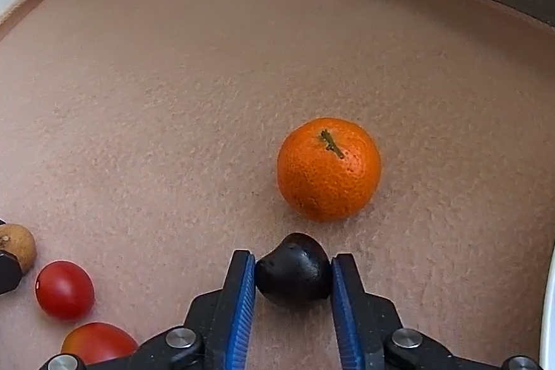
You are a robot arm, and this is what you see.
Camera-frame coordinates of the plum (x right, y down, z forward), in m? (0.001, 0.031, 0.114)
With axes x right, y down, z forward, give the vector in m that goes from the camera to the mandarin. (0.012, 0.001, 0.124)
